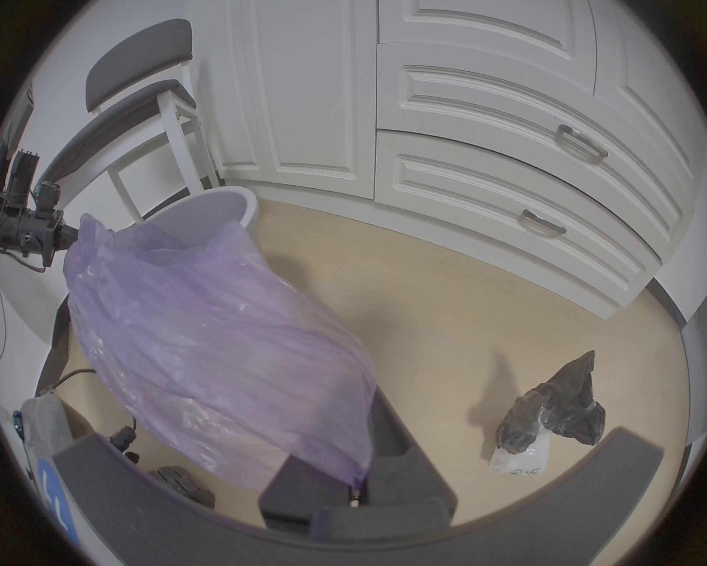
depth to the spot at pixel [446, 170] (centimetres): 33.6
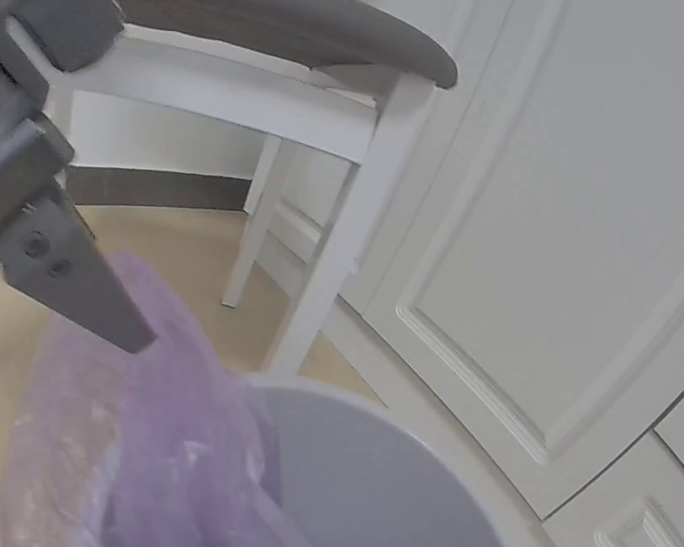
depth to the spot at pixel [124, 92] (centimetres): 25.7
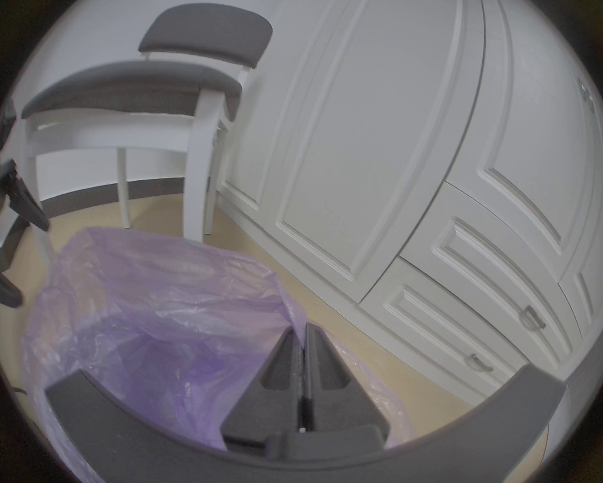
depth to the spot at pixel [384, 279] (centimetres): 36.1
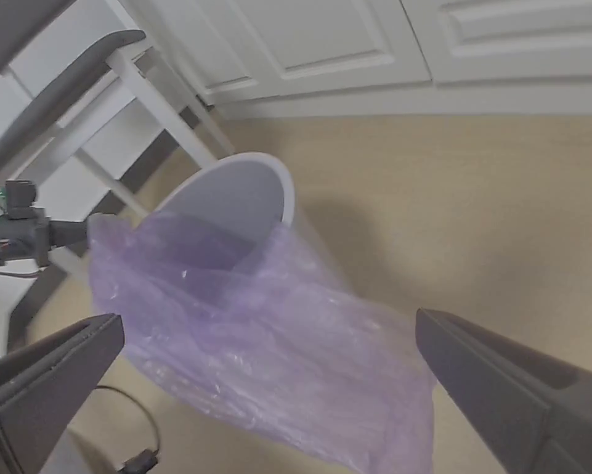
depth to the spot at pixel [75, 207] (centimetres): 99.3
